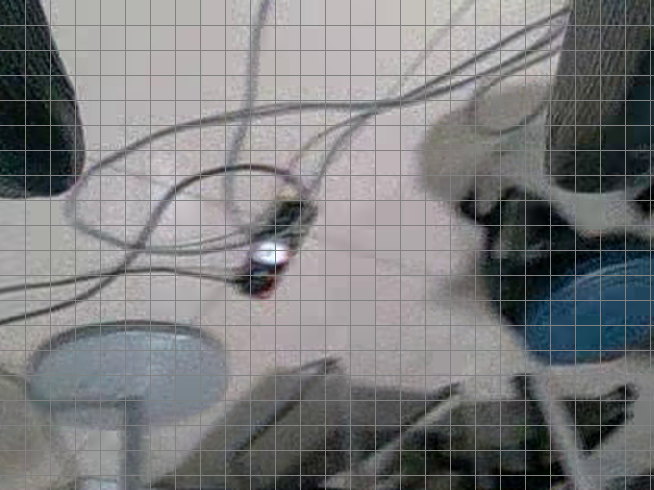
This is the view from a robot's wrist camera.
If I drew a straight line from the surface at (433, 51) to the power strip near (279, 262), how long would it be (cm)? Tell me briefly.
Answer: About 44.4 centimeters apart.
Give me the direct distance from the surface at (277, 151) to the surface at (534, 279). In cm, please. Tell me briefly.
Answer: Approximately 42.0 centimeters.
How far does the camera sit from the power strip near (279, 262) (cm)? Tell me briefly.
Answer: 124.6 centimeters from the camera.
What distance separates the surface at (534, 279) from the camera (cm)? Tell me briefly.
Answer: I'd say 101.6 centimeters.
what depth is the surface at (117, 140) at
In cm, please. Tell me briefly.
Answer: Close to 103.8 centimeters.
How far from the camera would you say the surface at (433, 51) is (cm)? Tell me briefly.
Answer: Maybe 101.9 centimeters.
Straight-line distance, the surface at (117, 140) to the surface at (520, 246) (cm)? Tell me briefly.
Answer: Approximately 59.0 centimeters.
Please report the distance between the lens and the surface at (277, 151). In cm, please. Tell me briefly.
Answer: Depth: 110.3 centimeters.
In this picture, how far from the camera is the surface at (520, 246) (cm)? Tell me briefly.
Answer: I'd estimate 104.4 centimeters.
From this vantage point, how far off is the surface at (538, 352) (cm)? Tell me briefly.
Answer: The depth is 106.3 centimeters.
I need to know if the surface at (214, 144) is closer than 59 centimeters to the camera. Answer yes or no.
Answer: no
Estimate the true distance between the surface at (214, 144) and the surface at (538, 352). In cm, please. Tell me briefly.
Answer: approx 56.3 centimeters
